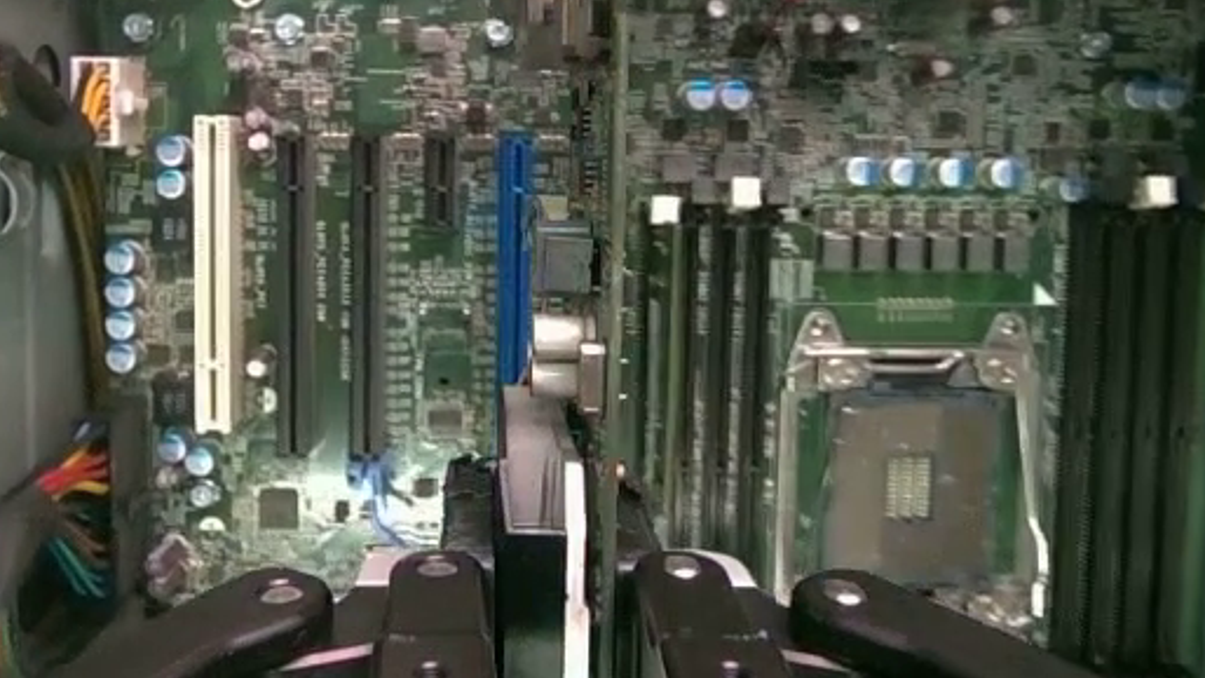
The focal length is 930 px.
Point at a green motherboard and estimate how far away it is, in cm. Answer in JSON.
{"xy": [380, 313], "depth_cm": 25.4}
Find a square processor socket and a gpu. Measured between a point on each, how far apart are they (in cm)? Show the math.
Square processor socket: at (910, 477), depth: about 26.5 cm
Gpu: at (540, 571), depth: about 11.6 cm
Offset across the image: about 11.9 cm
Depth offset = 26.5 - 11.6 = 14.9 cm
Distance = sqrt(offset across the image^2 + depth offset^2) = sqrt(11.9^2 + 14.9^2) = 19.1 cm
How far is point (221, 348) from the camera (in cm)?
24.7
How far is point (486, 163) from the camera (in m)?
0.260
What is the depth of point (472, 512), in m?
0.129
